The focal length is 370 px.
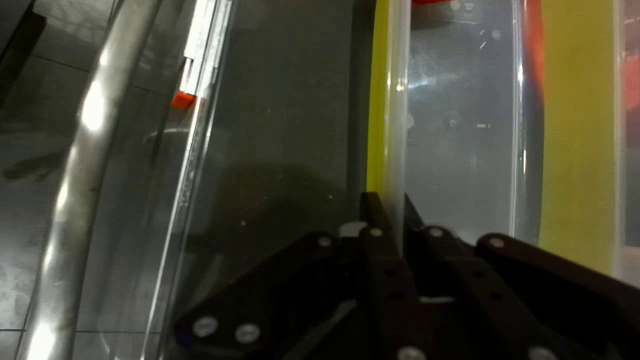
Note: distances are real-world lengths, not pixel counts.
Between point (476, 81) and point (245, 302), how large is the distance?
7.58 inches

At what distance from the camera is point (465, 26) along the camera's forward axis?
226mm

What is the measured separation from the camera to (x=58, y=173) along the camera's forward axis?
2.599 ft

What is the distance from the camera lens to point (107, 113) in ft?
0.730

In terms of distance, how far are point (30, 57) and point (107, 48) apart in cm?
75.9

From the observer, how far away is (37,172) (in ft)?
2.545

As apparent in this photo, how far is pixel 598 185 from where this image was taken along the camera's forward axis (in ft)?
0.662

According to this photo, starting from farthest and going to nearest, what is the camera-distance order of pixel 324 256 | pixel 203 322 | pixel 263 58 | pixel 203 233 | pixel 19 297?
pixel 19 297
pixel 263 58
pixel 203 233
pixel 324 256
pixel 203 322

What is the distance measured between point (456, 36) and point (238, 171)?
156mm

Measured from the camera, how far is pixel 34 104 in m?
0.780

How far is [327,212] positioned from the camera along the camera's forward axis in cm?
20.4

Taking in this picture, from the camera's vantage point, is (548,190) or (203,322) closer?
(203,322)

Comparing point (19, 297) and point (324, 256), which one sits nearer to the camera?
point (324, 256)

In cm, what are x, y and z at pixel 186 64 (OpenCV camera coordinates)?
(-8.0, -7.0, 22.0)

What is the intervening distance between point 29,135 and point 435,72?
87.8cm

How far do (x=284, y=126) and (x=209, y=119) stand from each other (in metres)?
0.039

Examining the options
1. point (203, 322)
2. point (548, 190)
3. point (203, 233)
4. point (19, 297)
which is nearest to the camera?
point (203, 322)

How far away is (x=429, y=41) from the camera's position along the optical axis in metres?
0.223

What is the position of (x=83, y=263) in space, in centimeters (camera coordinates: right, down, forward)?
(-14.0, 4.9, 21.6)

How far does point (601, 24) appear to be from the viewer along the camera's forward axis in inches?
8.00

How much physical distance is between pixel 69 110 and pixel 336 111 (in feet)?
2.720

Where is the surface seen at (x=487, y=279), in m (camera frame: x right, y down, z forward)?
(0.043, 0.026, 0.095)

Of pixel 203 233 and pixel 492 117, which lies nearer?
pixel 203 233
